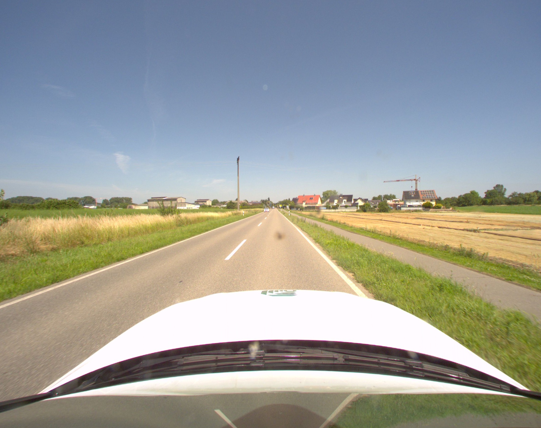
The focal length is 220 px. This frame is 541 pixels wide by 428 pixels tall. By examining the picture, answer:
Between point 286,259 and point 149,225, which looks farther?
point 149,225

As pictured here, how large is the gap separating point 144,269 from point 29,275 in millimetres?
2295

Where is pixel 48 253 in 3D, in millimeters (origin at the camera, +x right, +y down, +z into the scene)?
(-7414, 1302, 7500)

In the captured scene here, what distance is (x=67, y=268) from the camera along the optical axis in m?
5.78

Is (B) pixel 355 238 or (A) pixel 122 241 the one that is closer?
(A) pixel 122 241

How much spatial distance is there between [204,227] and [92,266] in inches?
447

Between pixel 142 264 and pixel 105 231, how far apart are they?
21.9 feet

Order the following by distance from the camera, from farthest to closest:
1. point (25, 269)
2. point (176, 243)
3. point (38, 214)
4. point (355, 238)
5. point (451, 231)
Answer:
point (451, 231), point (38, 214), point (355, 238), point (176, 243), point (25, 269)

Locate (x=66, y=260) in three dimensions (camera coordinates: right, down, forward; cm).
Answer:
(-589, 132, 649)

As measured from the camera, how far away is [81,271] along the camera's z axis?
18.8 ft

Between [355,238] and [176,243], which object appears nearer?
[176,243]

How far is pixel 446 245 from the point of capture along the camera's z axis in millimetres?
11891

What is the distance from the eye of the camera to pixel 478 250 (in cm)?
1042

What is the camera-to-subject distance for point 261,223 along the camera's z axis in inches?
817

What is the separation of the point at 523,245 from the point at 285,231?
1337cm

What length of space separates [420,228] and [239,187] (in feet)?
108

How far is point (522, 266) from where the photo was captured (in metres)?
6.88

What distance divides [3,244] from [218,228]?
35.6 feet

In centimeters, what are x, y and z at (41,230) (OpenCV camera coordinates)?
(-1035, 70, 1013)

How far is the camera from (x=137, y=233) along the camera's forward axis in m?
13.3

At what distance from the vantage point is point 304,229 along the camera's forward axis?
14.4 meters

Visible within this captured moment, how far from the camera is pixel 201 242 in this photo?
32.6ft

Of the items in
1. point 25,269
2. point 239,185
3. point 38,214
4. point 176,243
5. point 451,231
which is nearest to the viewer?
point 25,269
